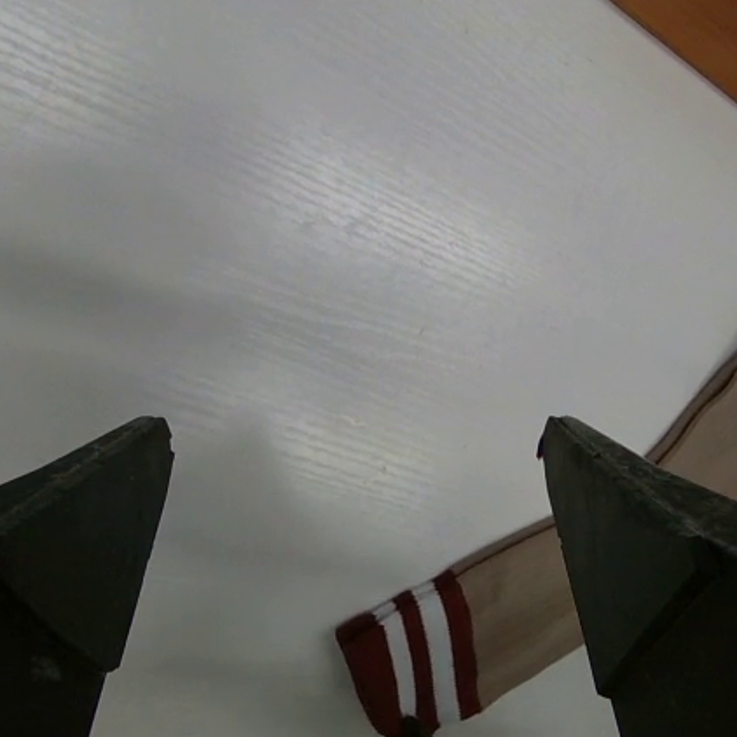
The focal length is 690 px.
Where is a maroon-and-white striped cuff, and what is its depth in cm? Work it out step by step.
Location: (409, 647)
Opposite edges: (355, 684), (473, 638)
Span in pixels = √((473 − 355)² + (684 − 638)²) = 127 px
Physical span ≈ 5.8 cm
Depth = focal length × physical span / span in pixels = 690 × 5.8 / 127 = 31.5 cm
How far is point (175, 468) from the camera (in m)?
0.238
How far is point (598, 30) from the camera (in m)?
0.263
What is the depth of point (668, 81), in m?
0.283
